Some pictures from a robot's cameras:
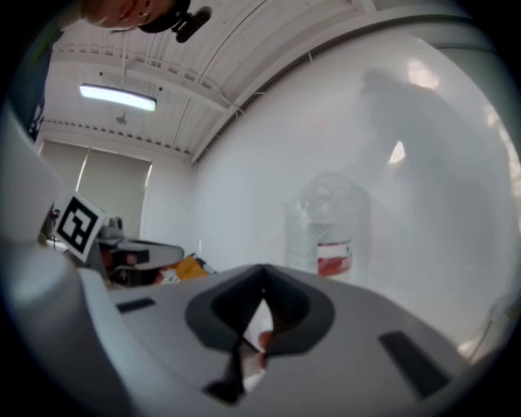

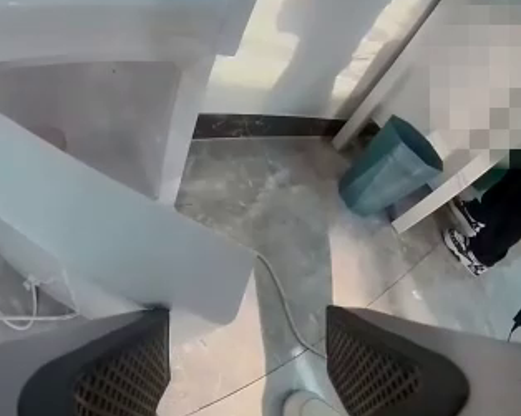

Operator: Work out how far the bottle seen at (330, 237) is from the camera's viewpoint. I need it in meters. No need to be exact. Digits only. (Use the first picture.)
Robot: 0.3
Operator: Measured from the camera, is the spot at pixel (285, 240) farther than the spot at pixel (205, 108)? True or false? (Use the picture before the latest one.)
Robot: False
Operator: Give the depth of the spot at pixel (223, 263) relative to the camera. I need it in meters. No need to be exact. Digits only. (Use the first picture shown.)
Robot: 1.2
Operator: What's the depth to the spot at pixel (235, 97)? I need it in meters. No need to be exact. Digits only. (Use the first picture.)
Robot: 1.2
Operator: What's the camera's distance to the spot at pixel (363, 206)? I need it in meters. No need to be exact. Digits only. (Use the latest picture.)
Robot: 0.8
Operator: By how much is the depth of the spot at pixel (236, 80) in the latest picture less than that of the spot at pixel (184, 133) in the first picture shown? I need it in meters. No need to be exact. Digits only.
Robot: 1.3
